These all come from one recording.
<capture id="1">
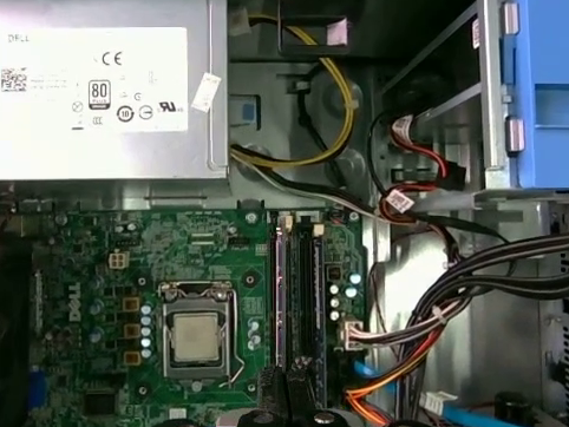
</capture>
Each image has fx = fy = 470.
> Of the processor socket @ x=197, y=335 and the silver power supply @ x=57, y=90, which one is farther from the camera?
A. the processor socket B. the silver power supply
A. the processor socket
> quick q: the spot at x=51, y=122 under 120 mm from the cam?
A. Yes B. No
B. No
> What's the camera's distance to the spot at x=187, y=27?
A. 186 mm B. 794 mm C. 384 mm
A. 186 mm
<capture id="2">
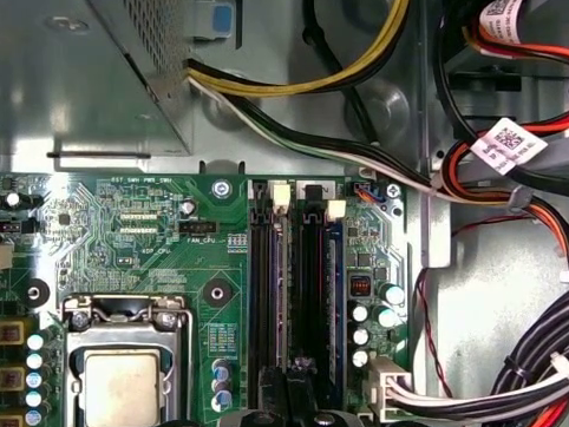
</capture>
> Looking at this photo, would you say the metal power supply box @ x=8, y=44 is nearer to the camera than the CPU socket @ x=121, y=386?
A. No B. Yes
B. Yes
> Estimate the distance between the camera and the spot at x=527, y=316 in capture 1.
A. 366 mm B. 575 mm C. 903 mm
A. 366 mm
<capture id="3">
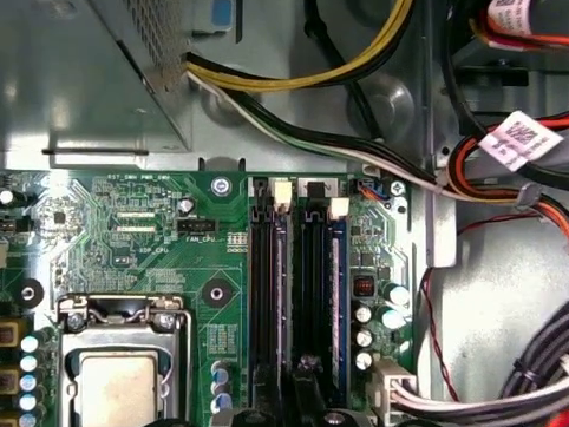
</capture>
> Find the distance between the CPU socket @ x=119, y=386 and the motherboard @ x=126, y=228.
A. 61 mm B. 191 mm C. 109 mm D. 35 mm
A. 61 mm
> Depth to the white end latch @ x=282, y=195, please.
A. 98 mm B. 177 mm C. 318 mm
B. 177 mm
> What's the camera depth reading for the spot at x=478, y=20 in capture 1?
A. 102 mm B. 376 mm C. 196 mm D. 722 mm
C. 196 mm
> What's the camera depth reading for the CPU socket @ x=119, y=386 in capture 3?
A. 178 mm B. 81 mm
A. 178 mm
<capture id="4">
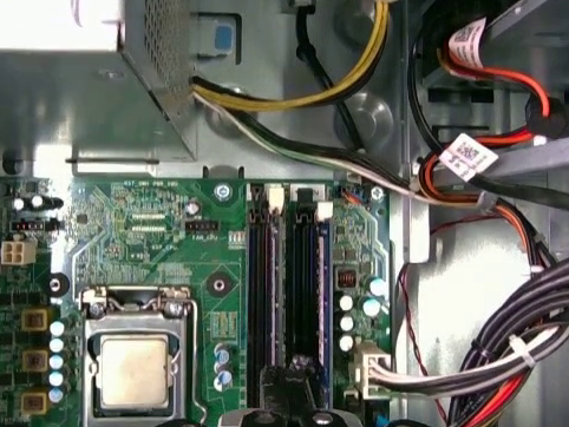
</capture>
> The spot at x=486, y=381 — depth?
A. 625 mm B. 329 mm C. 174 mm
C. 174 mm
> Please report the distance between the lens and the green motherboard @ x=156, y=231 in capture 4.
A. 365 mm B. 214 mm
B. 214 mm
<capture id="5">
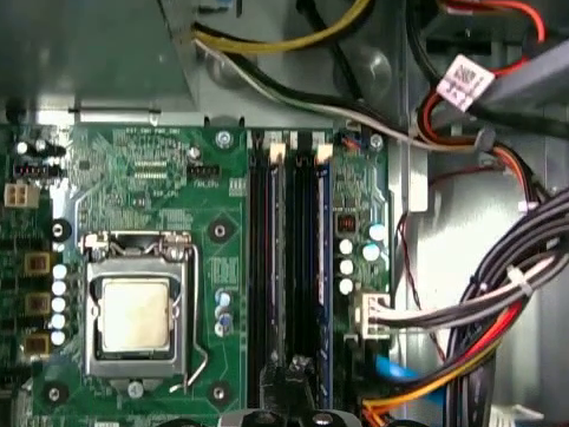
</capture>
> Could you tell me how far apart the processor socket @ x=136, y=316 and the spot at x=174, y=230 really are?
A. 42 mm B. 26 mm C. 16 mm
A. 42 mm
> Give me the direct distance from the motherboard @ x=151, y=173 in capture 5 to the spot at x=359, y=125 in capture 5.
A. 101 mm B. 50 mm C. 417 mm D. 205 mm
A. 101 mm
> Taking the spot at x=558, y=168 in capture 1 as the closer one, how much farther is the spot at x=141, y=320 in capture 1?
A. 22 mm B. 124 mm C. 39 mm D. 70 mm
B. 124 mm
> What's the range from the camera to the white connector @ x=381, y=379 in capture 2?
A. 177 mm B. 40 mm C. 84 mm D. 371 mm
A. 177 mm
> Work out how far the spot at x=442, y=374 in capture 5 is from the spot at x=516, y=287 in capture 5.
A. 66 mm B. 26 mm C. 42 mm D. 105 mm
C. 42 mm
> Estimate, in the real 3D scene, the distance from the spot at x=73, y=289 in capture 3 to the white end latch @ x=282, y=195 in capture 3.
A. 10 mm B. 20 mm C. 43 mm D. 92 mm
D. 92 mm
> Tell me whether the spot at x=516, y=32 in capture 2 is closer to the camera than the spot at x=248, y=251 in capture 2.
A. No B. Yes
B. Yes
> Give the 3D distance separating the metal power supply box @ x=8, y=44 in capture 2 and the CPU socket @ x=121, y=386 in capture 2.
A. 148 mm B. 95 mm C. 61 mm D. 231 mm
A. 148 mm
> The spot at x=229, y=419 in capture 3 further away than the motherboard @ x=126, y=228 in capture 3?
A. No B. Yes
A. No
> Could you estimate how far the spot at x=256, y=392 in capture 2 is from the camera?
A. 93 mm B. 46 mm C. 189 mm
C. 189 mm
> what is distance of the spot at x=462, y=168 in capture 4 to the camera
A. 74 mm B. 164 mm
B. 164 mm
